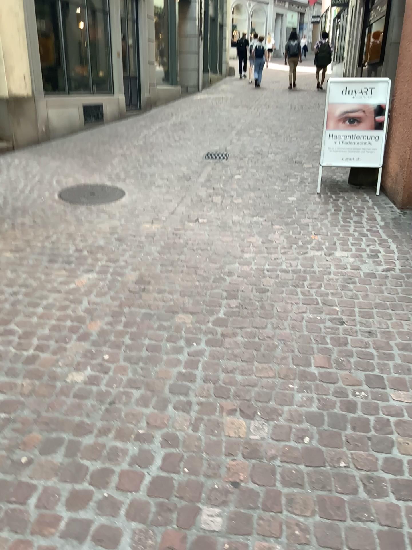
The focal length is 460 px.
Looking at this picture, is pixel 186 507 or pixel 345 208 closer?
pixel 186 507

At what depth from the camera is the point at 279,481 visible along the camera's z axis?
1749 millimetres

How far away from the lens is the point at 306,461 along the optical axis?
1827 mm

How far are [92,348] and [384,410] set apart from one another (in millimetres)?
1541

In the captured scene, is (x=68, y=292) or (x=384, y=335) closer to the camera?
(x=384, y=335)

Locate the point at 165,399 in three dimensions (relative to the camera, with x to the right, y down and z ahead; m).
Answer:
(-0.19, 0.62, 2.19)

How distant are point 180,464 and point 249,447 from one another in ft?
0.96

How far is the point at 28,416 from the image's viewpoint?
6.90ft

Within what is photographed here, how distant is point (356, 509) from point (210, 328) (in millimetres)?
1306

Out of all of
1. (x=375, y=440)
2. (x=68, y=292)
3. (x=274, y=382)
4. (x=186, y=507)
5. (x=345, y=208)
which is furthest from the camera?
(x=345, y=208)

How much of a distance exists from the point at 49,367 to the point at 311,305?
161 cm

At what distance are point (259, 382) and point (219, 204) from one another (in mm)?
2877

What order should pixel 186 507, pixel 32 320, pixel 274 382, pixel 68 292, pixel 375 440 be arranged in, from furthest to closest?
pixel 68 292 > pixel 32 320 > pixel 274 382 > pixel 375 440 > pixel 186 507

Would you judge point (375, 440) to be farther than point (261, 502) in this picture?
Yes

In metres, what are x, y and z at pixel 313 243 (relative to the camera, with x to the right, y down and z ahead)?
(0.90, -0.22, 3.83)

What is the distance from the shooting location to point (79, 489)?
174 centimetres

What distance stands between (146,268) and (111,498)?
6.51 ft

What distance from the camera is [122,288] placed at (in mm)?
3209

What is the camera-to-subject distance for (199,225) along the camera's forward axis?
4.31m

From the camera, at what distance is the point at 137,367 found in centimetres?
242

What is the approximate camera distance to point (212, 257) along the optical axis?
144 inches

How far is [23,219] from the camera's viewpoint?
4434 millimetres

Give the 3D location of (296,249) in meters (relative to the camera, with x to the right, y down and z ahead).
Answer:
(0.74, -0.16, 3.73)
